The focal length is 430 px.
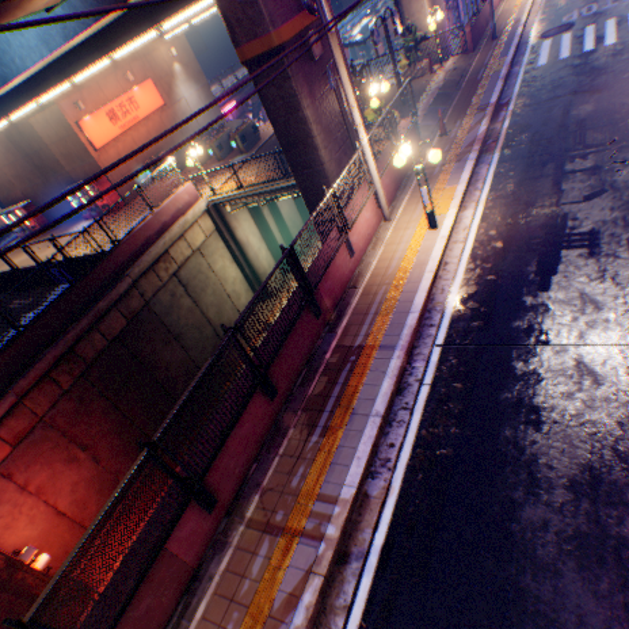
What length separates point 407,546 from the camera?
574 cm

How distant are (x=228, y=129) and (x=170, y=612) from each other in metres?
25.3

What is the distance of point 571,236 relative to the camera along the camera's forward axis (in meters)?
9.52

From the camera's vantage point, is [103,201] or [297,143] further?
[103,201]

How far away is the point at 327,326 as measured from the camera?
10020mm

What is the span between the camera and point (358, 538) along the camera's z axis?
6074mm

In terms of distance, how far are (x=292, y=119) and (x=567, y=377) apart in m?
10.1

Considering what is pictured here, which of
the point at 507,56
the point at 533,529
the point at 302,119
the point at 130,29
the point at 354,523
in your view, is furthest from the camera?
the point at 507,56

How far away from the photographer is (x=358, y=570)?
18.8 ft

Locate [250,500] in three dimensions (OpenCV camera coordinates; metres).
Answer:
(-1.10, 3.19, 7.08)

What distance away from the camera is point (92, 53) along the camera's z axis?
15.1 meters

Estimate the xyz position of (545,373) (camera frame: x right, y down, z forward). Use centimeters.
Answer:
(381, 100, 709)

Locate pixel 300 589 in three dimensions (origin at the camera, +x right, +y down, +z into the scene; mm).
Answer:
(-197, 3810, 5625)

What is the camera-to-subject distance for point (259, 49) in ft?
39.4

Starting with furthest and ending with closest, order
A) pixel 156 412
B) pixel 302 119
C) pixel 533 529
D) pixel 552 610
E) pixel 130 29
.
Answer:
1. pixel 156 412
2. pixel 130 29
3. pixel 302 119
4. pixel 533 529
5. pixel 552 610

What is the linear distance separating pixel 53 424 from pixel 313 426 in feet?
38.0

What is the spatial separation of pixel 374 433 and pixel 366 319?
3152mm

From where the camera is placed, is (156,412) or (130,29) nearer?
(130,29)

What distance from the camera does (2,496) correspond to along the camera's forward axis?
1327 centimetres

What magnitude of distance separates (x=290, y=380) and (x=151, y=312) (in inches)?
463

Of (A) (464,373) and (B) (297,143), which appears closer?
(A) (464,373)

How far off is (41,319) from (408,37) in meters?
20.0

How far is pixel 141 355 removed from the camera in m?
18.0
